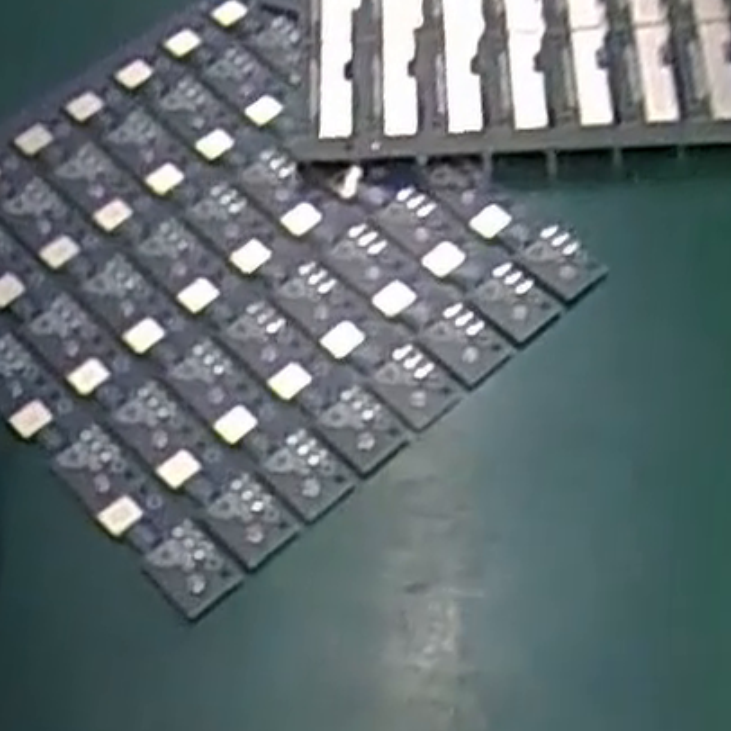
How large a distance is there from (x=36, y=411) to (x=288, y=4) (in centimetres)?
10.2

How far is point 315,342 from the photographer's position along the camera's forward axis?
24.5cm

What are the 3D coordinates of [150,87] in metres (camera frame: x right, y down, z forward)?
(-0.042, -0.055, 0.277)

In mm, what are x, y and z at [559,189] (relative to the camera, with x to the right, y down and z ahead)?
(36, -33, 261)

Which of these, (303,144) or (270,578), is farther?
(303,144)

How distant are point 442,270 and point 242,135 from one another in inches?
1.98

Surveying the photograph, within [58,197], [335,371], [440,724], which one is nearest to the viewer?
[440,724]

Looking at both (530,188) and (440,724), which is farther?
(530,188)

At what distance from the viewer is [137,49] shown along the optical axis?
287 millimetres

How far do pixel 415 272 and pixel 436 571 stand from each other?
5.8 centimetres

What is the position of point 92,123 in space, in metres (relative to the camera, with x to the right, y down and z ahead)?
(-0.053, -0.047, 0.275)

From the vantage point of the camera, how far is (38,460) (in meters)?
0.237

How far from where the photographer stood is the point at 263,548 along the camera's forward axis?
0.223 m

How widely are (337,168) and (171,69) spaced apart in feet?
0.145

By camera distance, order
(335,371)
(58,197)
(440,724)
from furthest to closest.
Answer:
(58,197) > (335,371) > (440,724)

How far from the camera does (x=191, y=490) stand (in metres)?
0.230

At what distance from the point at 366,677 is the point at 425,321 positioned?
0.065m

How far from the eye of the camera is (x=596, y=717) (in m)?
0.209

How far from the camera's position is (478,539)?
0.223 metres

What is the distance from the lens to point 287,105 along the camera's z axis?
0.272m

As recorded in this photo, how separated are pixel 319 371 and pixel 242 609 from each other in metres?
0.045

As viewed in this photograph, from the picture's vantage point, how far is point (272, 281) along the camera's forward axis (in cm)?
25.1

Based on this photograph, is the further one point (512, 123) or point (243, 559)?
point (512, 123)
